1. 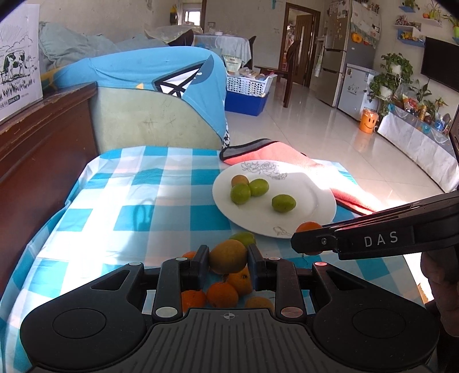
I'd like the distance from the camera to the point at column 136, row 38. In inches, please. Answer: 40.1 inches
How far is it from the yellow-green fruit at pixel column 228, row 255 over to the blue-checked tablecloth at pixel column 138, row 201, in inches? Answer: 9.5 inches
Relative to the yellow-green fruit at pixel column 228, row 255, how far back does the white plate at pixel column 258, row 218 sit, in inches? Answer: 6.5 inches
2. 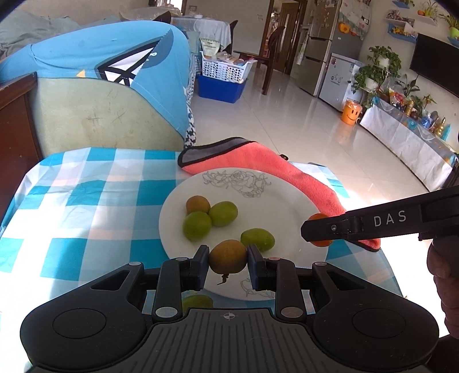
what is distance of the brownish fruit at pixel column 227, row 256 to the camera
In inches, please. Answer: 5.5 inches
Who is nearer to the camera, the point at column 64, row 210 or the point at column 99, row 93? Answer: the point at column 64, row 210
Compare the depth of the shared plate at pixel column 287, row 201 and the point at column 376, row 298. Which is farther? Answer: the shared plate at pixel column 287, row 201
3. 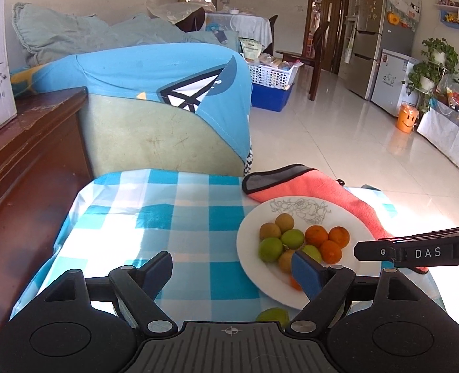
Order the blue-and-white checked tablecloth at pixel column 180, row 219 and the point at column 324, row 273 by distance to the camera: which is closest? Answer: the point at column 324, row 273
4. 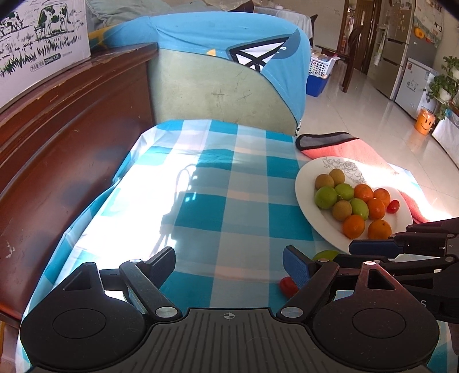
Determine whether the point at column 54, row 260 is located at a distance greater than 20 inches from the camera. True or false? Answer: false
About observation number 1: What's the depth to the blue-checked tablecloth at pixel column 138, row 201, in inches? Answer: 12.8 inches
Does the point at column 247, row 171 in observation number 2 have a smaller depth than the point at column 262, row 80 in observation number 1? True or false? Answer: true
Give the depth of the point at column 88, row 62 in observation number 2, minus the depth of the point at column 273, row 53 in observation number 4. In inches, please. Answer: -2.9 inches
